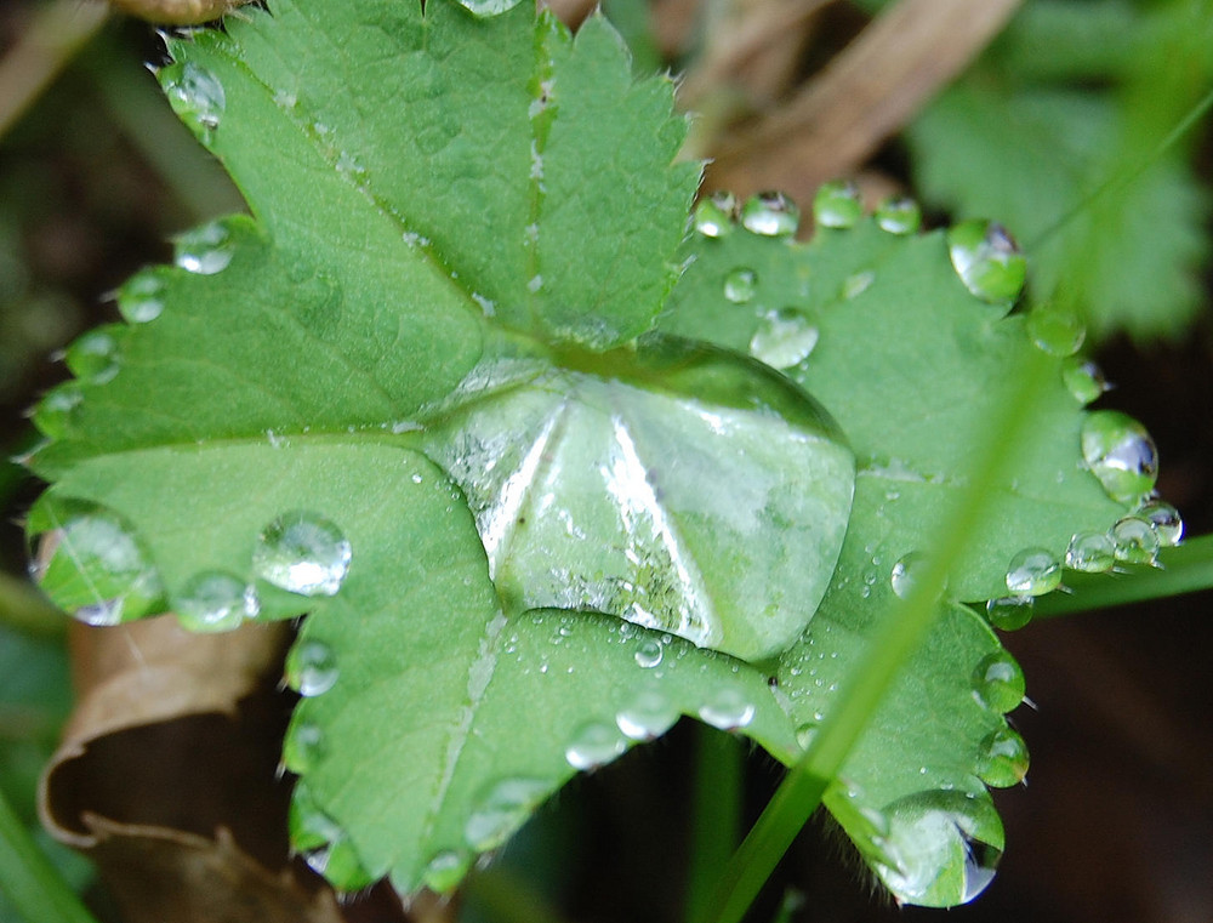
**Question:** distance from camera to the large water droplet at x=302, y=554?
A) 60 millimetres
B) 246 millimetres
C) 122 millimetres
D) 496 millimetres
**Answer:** A

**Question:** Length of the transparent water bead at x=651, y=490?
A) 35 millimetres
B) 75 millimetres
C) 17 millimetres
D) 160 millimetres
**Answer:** C

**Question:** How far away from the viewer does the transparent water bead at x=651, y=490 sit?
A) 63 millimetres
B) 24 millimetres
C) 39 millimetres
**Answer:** A

